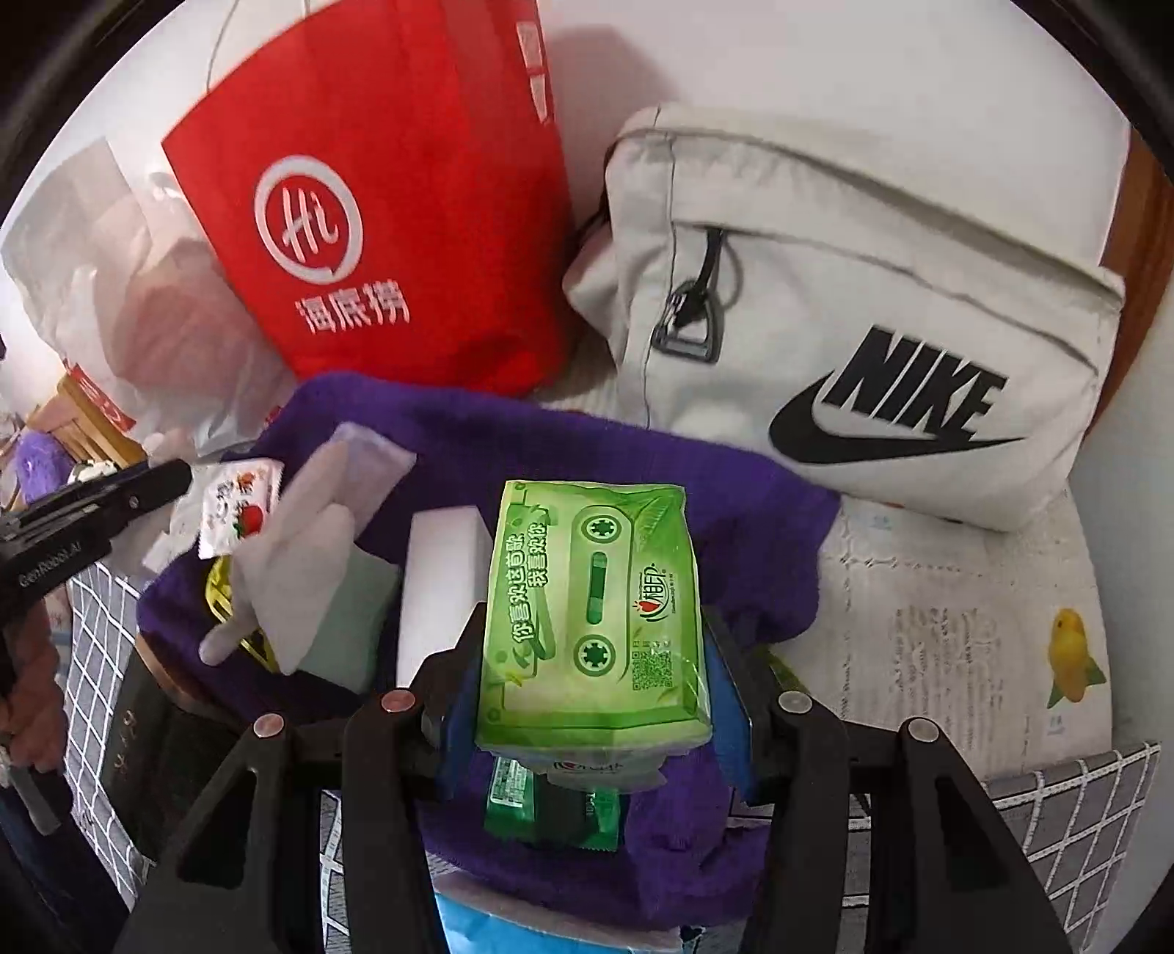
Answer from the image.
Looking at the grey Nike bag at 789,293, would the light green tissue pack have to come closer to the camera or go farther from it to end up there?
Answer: farther
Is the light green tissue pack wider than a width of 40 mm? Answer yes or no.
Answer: yes
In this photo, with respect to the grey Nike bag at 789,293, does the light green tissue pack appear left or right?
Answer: left
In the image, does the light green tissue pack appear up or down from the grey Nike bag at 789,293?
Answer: down
